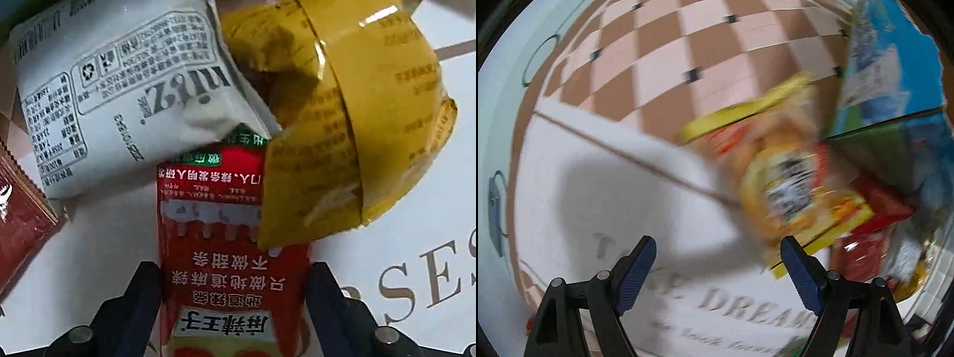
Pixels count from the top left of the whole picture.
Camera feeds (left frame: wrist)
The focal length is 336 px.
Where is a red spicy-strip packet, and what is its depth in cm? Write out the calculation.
Position in the image: (229, 293)
Edge pixels: (163, 273), (306, 274)
Size in pixels = sqrt((306 - 163)^2 + (274 - 273)^2) = 143 px
Real size ≈ 5.0 cm
Depth = focal length * real size / size in pixels = 336 * 5.0 / 143 = 11.7 cm
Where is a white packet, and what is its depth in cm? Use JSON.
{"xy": [120, 82], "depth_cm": 9.5}
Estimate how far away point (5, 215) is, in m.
0.12
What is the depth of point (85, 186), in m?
0.11
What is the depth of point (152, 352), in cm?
13.6
